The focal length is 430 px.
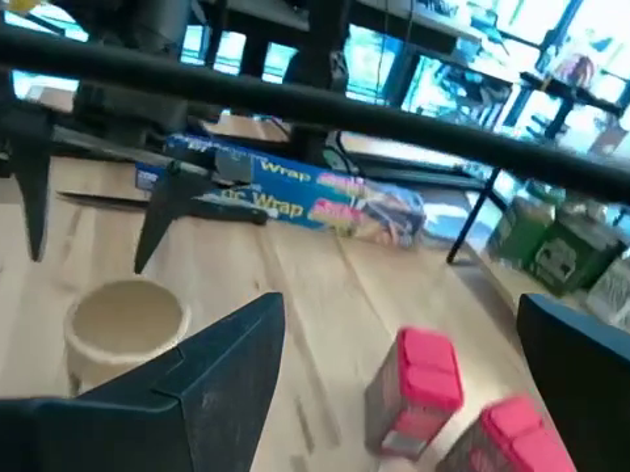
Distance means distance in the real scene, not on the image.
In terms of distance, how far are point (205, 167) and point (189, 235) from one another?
171 mm

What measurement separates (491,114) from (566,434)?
3.83 m

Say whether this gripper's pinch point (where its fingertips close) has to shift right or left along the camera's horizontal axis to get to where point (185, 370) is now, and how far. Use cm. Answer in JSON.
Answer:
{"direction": "left", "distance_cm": 4.3}

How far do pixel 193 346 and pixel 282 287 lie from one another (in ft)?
1.21

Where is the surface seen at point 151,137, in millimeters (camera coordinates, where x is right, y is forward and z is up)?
(-107, 296, 66)

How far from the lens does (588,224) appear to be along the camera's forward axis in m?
0.47

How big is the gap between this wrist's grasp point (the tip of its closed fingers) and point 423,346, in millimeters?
221

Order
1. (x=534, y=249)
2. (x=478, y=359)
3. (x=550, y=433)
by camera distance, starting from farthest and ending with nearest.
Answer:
(x=534, y=249), (x=478, y=359), (x=550, y=433)

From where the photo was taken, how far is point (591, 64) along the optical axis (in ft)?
7.92

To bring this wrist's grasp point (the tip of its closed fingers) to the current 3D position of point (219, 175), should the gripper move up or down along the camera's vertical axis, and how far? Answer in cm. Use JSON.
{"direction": "up", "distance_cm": 6.2}

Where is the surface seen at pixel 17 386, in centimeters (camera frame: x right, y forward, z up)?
(-19.7, 30.5, -10.1)

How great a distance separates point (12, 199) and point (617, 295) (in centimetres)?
63.7

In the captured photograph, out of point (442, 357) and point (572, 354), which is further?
point (442, 357)

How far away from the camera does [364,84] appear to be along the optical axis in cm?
322.1

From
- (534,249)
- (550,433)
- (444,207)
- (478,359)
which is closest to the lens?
(550,433)

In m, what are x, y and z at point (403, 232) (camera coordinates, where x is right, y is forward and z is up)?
(0.116, 0.542, 0.004)

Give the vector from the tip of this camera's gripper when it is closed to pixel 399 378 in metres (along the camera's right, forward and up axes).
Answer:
(0.036, 0.183, -0.080)

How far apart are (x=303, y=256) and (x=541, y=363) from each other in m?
0.41

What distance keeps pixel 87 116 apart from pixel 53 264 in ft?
0.58

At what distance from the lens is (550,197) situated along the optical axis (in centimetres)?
46.2

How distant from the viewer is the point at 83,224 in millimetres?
444

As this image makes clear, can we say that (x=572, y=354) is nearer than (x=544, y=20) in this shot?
Yes

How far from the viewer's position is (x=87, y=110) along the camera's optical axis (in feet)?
0.91

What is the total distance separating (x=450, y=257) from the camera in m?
0.56

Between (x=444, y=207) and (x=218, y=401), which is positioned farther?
(x=444, y=207)

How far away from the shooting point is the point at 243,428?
8.2 centimetres

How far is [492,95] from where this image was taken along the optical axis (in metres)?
3.37
